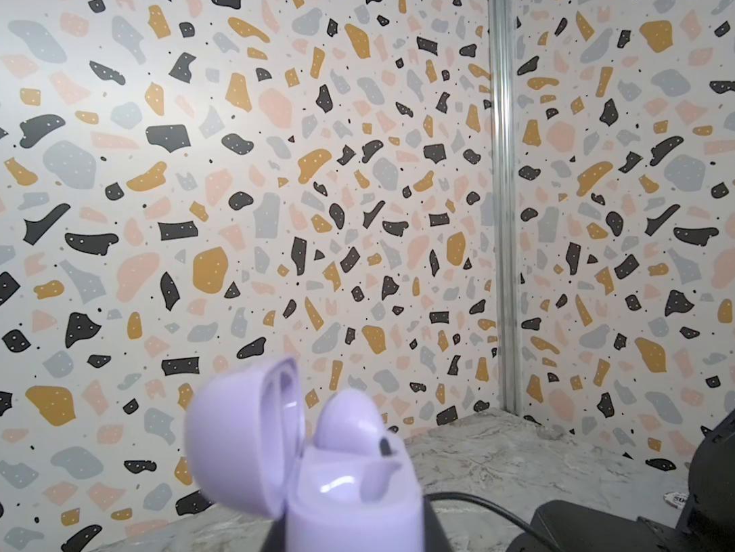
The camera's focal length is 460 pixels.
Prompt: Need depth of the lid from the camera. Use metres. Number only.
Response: 0.076

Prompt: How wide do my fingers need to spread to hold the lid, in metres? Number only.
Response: 0.022

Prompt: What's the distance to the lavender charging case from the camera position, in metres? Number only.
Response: 0.078

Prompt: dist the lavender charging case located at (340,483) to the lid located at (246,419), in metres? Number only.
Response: 0.019

